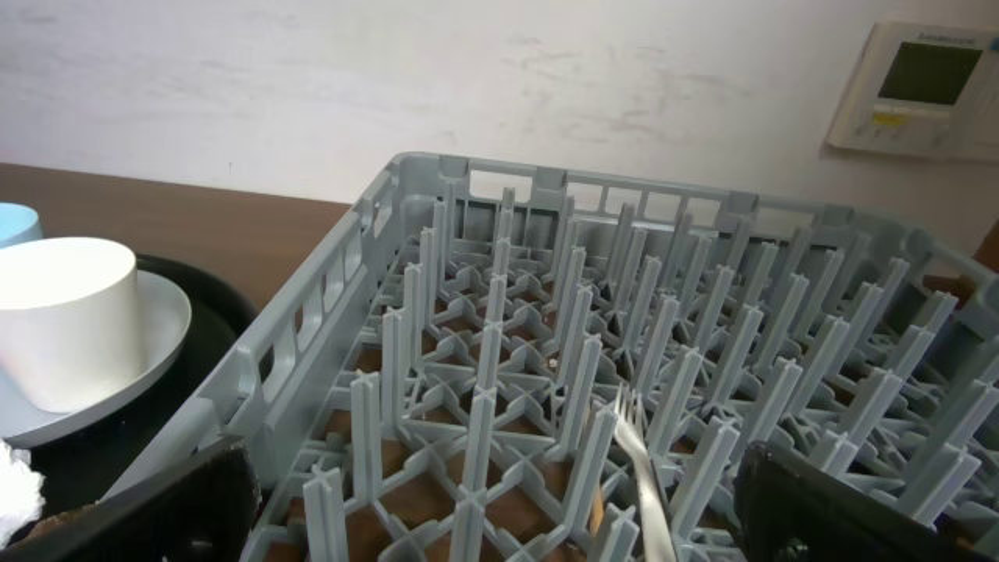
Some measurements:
[request] Which side edge of the image, right or left, would the round black tray seen at (85, 459) reach if pushed sideways along the longest route out?
[reply] right
[request] Is the left half of the image free of the part of the round black tray seen at (85, 459)?
[reply] no
